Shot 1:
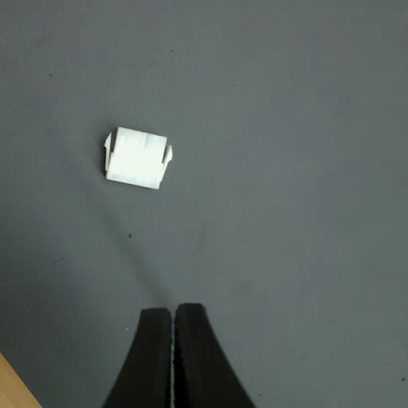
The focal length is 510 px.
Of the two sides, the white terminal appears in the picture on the left.
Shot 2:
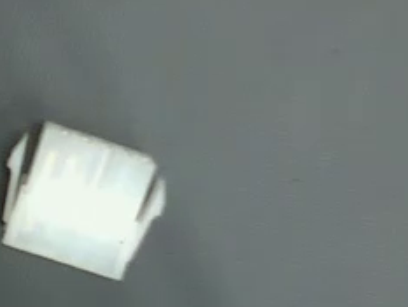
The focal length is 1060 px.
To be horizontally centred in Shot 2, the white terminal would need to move right.
